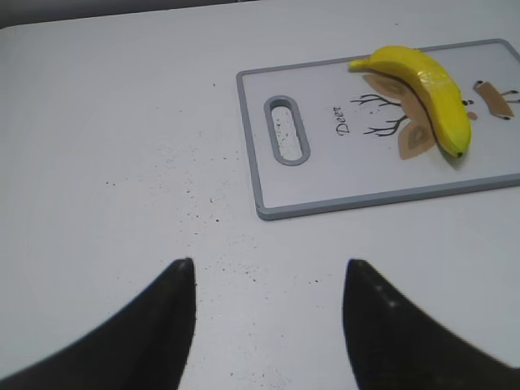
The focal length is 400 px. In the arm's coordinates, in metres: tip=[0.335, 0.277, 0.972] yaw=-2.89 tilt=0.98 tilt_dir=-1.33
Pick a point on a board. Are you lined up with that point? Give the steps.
Board: pixel (357, 183)
Where the gripper would land, going straight down: below the picture
Error right in the picture ≈ 0.096 m
Error up in the picture ≈ 0.192 m
Picture right, in the arm's axes = (cos(yaw), sin(yaw)) = (cos(-2.89), sin(-2.89)) = (-0.969, -0.249)
Picture up, in the arm's axes = (-sin(yaw), cos(yaw)) = (0.249, -0.969)
Move = error right · picture right + error up · picture up = 0.096 · (-0.969, -0.249) + 0.192 · (0.249, -0.969) = (-0.045, -0.210) m
New position = tip + move = (0.335, 0.277) + (-0.045, -0.210) = (0.290, 0.067) m
Distance to move = √((-0.045)² + (-0.210)²) = 0.215 m
Lined up (within 0.02 m)? 0.215 ≥ 0.02, so no
